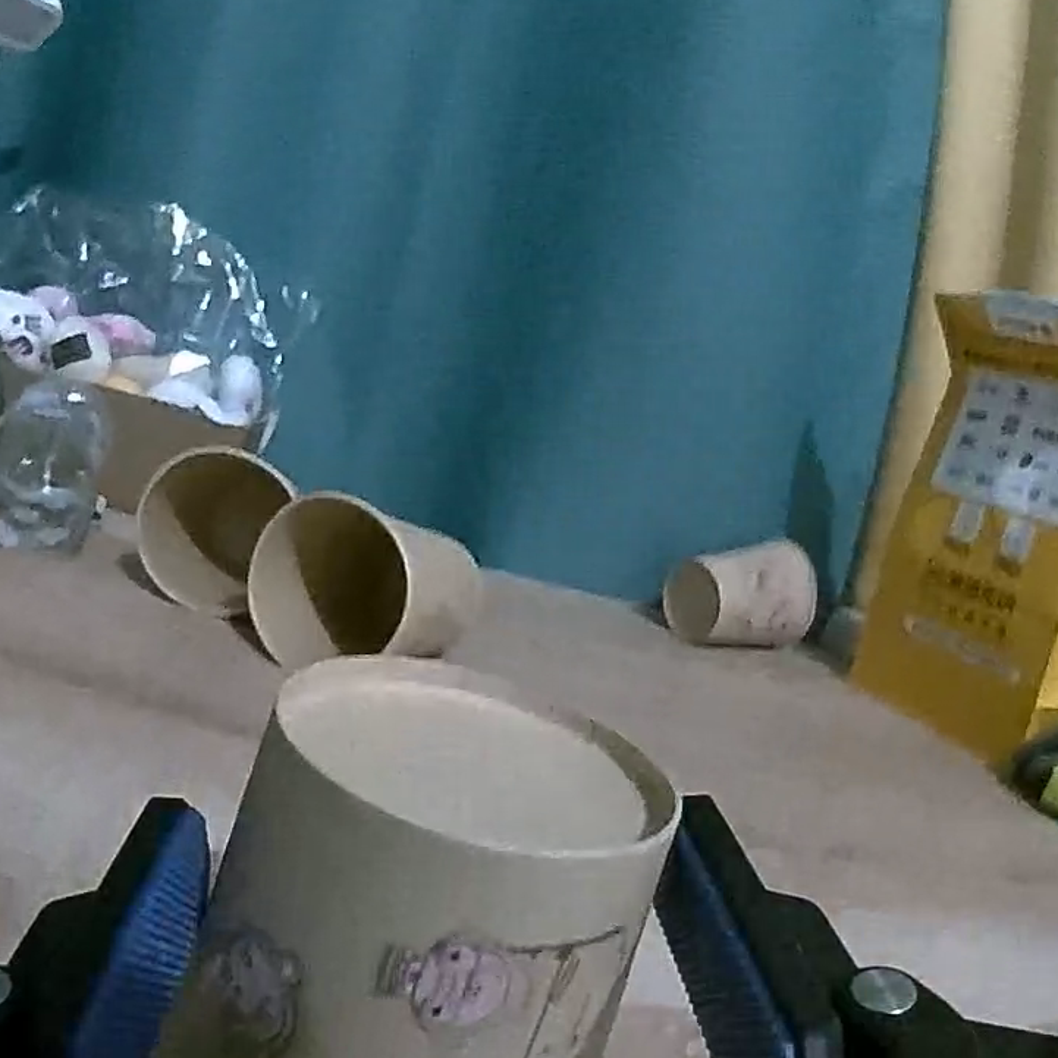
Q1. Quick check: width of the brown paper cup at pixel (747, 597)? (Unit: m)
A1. I'd put it at 0.058 m.

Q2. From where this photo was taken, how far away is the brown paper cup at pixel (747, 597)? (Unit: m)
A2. Roughly 0.540 m.

